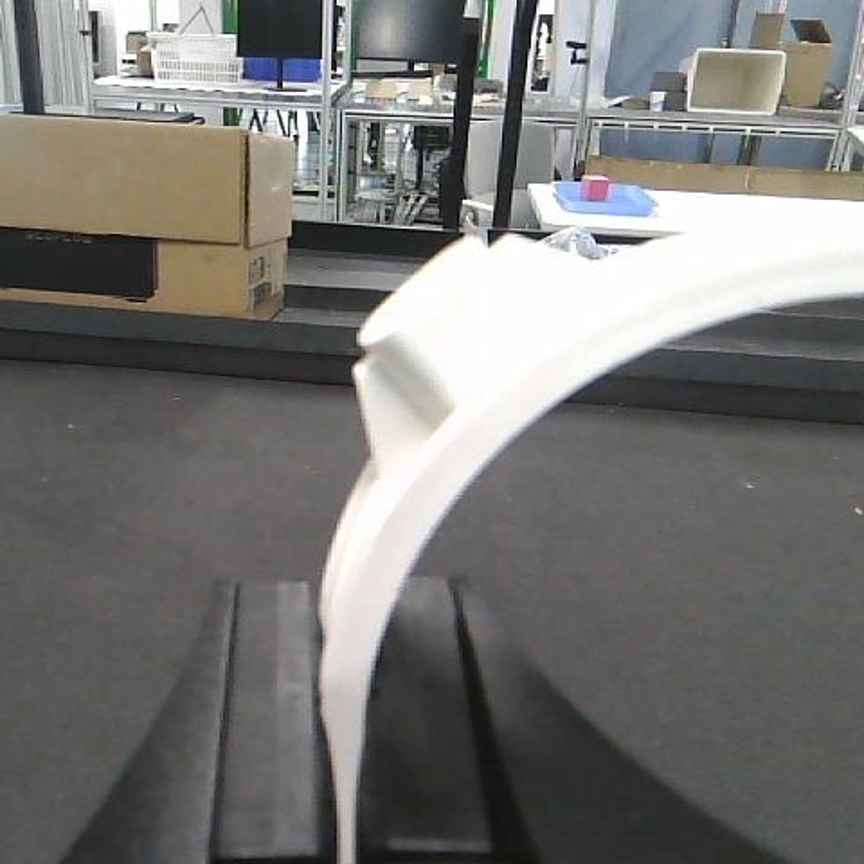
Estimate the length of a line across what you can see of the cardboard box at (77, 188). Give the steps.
Actual size ≈ 21.7 cm
Opposite edges: (69, 302), (83, 117)
Size in the image = √((83 - 69)² + (302 - 117)²) = 186 px
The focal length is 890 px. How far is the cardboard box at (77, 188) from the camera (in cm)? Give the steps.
Distance = focal length · actual size / size in the image = 890 · 21.7 / 186 = 103.8 cm
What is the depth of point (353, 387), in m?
1.05
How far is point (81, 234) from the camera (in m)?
1.05
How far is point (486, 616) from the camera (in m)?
0.10
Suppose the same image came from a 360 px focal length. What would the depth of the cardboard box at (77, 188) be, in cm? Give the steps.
Distance = focal length · actual size / size in the image = 360 · 21.7 / 186 = 42.0 cm
